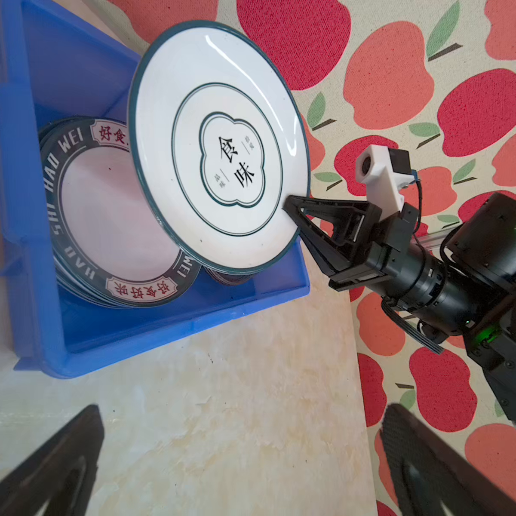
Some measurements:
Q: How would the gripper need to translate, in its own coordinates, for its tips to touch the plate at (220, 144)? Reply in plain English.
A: The three-part move needed to put the fingertips on the plate at (220, 144) is 1.6 cm left, 5.7 cm up and 18.1 cm forward.
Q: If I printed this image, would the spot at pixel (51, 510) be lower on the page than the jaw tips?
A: Yes.
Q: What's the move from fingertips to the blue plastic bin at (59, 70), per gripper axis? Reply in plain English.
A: For the tool tip to get to the blue plastic bin, move it 15.3 cm left, 10.7 cm up and 22.3 cm forward.
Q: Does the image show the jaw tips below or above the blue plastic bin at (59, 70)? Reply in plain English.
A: In the image, the jaw tips are below the blue plastic bin at (59, 70).
